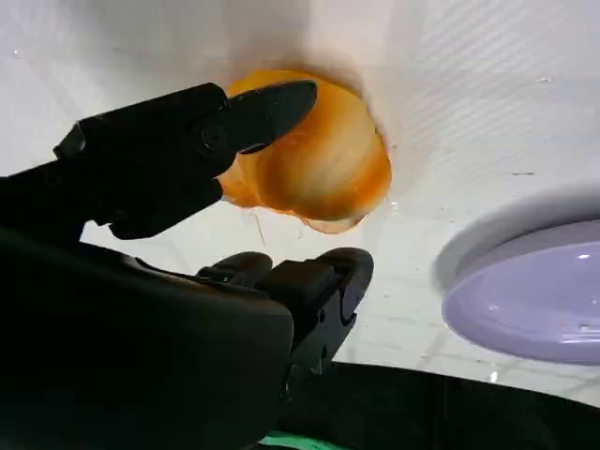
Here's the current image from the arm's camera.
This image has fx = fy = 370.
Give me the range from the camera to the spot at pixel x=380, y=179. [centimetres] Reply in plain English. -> From the viewpoint of this photo, the spot at pixel x=380, y=179 is 18.1 cm away.
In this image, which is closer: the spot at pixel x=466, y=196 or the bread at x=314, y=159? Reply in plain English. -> Measured from the camera, the closer of the spot at pixel x=466, y=196 and the bread at x=314, y=159 is the bread at x=314, y=159.
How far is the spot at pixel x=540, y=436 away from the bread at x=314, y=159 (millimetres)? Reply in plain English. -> The estimated distance from the bread at x=314, y=159 to the spot at pixel x=540, y=436 is 739 mm.
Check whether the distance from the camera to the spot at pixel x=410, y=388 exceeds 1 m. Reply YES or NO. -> NO.
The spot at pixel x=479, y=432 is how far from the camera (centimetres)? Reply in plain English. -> The camera is separated from the spot at pixel x=479, y=432 by 63.3 cm.
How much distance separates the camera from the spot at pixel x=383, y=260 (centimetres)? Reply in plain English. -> The spot at pixel x=383, y=260 lies at roughly 27.1 cm from the camera.
